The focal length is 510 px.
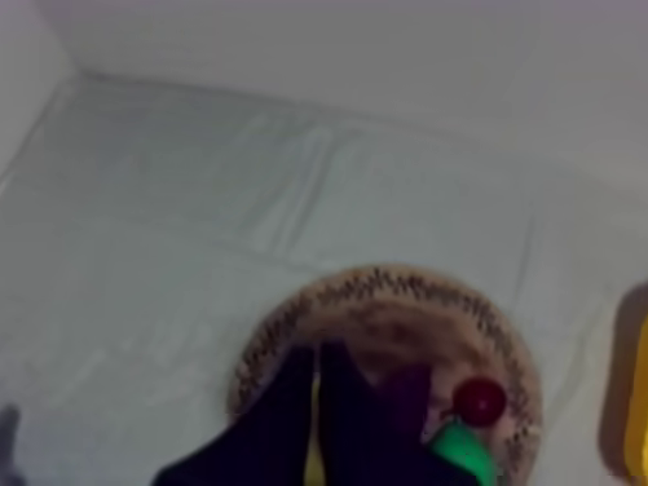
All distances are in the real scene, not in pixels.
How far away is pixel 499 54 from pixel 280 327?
34.2cm

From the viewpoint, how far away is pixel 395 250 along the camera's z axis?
51.8 cm

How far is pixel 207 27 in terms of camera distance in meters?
0.549

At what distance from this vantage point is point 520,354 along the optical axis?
44.6 centimetres

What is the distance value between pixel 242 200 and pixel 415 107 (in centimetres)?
22.4

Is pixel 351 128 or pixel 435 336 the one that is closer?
pixel 435 336

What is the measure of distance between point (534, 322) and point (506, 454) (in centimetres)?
13.4

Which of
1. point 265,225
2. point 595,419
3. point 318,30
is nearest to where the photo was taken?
point 595,419

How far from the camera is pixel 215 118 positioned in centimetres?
63.1

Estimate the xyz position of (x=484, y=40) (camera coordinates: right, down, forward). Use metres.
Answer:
(0.147, -0.187, 0.421)

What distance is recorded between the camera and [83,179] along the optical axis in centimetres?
63.5

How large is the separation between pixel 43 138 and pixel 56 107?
0.192ft

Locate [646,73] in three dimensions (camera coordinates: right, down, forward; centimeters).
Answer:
(28.3, -15.1, 36.0)

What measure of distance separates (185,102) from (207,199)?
0.545 feet

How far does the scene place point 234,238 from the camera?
21.90 inches

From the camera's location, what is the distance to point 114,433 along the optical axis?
49.0cm

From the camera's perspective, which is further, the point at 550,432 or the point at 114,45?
the point at 114,45

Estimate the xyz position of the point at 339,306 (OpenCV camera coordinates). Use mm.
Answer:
(15, 64, 498)

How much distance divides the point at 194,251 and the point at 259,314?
111 mm

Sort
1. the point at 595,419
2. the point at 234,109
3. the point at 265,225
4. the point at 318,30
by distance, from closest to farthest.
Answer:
1. the point at 595,419
2. the point at 318,30
3. the point at 265,225
4. the point at 234,109

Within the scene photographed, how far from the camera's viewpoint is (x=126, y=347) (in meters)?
0.528

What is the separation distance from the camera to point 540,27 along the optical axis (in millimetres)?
378
